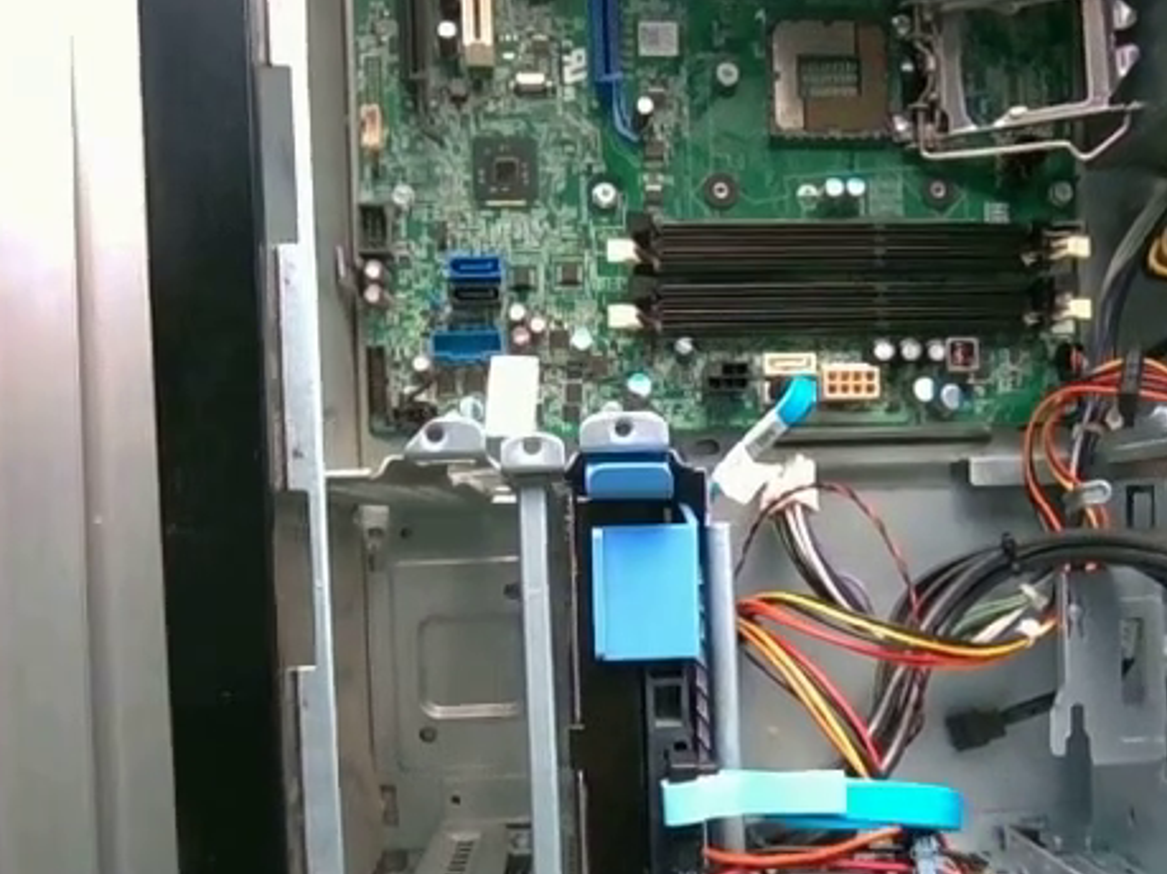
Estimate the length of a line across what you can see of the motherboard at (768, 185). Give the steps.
Actual span ~ 24.3 cm
Edge pixels: (359, 185), (1076, 185)
Apparent span = 1076 - 359 = 717 px
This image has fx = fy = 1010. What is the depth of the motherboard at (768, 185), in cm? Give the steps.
Distance from the camera = focal length * actual span / apparent span = 1010 * 24.3 / 717 = 34.2 cm
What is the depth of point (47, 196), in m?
0.335
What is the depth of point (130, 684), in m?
0.343
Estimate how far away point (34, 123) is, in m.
0.334
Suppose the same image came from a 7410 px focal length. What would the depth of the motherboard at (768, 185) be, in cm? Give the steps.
Distance from the camera = focal length * actual span / apparent span = 7410 * 24.3 / 717 = 251.1 cm
